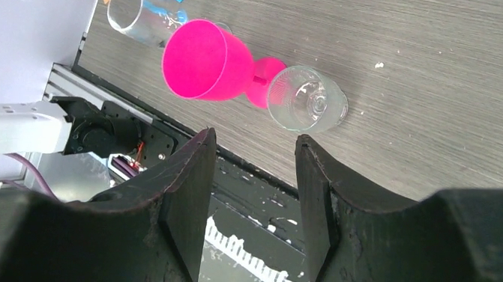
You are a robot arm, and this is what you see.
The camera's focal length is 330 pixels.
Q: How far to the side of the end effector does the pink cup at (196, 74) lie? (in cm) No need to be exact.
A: Left by 7 cm.
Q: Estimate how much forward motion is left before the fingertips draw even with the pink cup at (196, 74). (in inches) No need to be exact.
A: Roughly 7 in.
